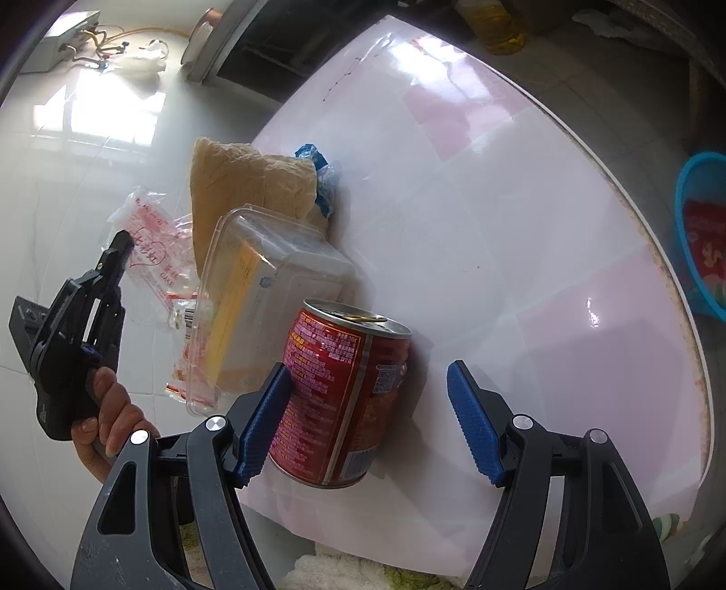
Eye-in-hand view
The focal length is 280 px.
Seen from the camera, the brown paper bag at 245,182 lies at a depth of 7 in.
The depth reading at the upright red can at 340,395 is 5 in.
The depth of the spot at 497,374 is 5 in.
